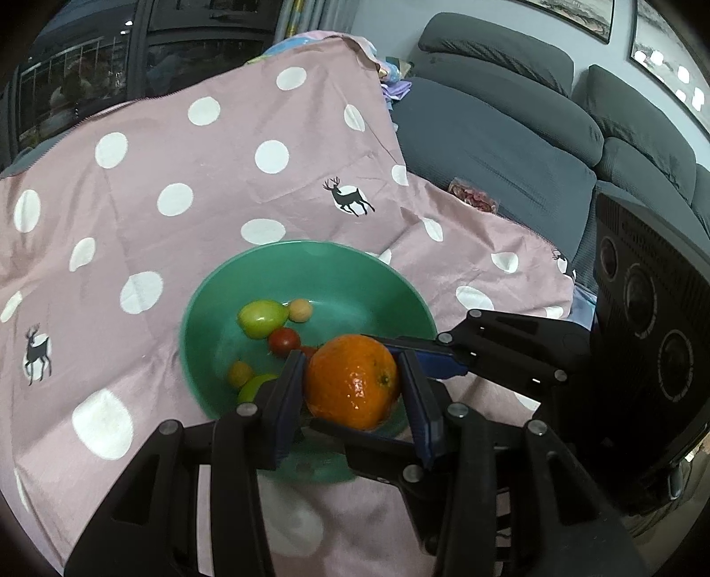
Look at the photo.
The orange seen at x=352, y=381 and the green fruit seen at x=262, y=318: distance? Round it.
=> approximately 0.18 m
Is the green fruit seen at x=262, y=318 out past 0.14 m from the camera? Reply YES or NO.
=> YES
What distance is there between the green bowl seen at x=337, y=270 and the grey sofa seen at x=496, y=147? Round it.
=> approximately 0.60 m
